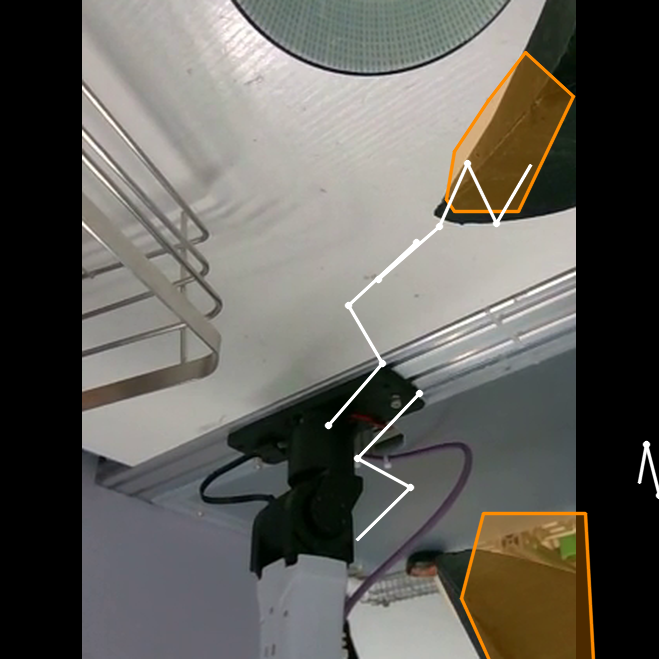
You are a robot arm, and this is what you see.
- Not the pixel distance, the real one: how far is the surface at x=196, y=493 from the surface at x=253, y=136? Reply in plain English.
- 50.4 centimeters or so.
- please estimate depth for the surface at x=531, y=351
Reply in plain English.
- The surface at x=531, y=351 sits about 51.1 centimeters away.
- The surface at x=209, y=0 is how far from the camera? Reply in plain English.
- About 29.2 centimeters from the camera.
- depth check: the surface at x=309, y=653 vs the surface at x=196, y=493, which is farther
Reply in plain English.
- The surface at x=196, y=493 is the farther one.
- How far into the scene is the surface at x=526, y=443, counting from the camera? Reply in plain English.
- About 65.3 centimeters from the camera.
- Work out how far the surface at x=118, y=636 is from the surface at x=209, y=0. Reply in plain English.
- 62.9 centimeters
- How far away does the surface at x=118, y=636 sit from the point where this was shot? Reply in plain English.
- Somewhere near 65.9 centimeters.
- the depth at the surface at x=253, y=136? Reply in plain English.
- I'd estimate 35.0 centimeters.
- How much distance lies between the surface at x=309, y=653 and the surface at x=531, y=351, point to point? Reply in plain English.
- Approximately 29.6 centimeters.
